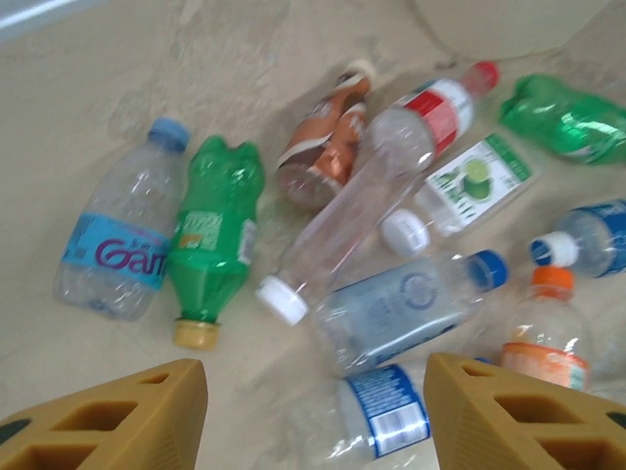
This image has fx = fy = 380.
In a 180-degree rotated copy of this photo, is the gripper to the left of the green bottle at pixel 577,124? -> no
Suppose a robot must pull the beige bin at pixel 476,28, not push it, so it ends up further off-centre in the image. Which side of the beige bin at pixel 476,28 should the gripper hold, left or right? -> right
